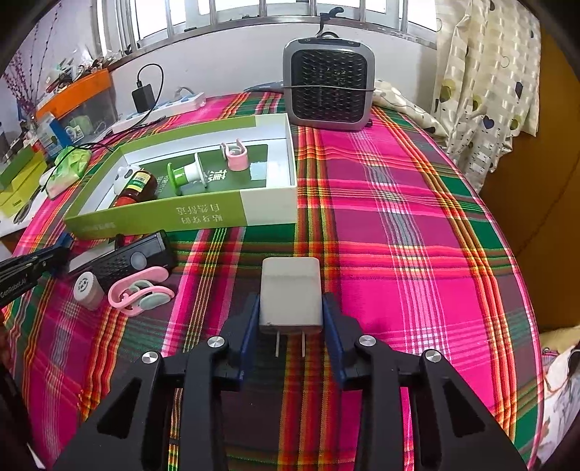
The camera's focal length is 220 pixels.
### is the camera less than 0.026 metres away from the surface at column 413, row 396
No

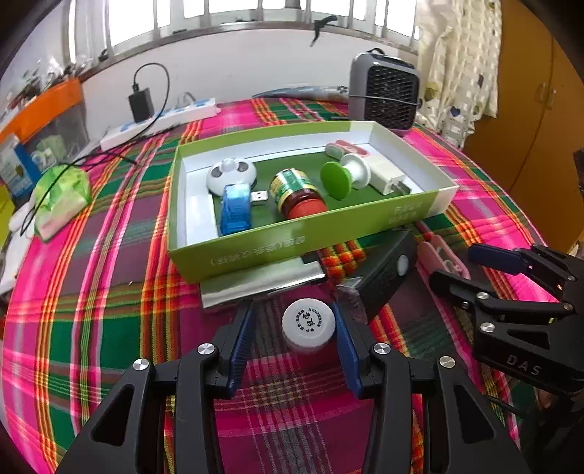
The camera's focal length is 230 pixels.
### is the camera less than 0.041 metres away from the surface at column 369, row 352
No

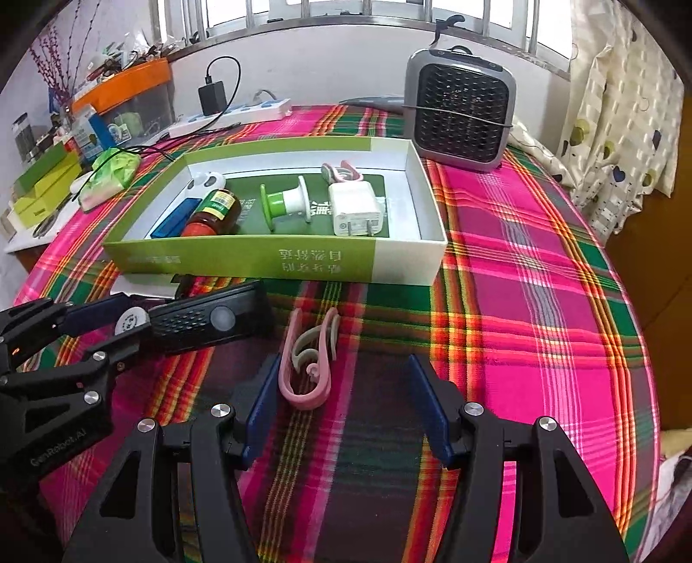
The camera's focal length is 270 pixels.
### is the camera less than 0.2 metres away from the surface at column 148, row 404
Yes

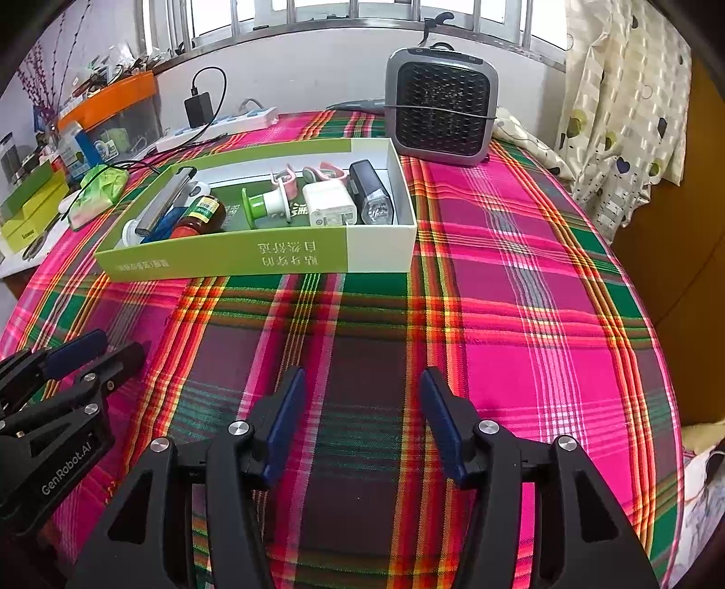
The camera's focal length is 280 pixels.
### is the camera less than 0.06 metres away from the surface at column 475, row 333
No

